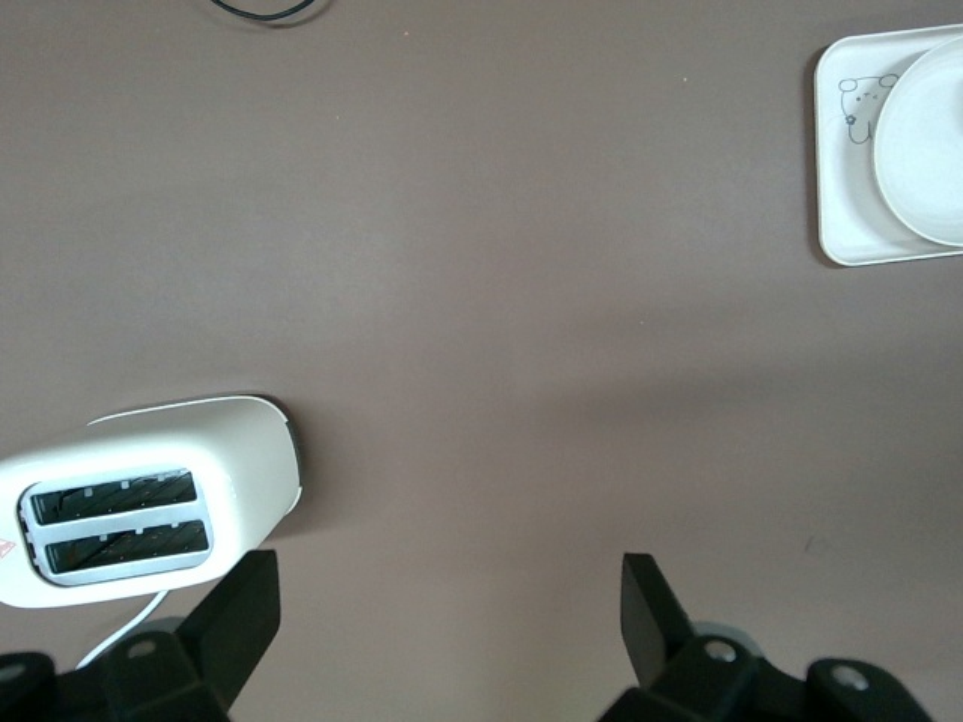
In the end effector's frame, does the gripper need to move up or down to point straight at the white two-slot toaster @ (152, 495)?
down
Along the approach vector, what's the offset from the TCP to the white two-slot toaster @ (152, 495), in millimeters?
327 mm
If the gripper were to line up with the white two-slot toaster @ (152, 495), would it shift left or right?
left
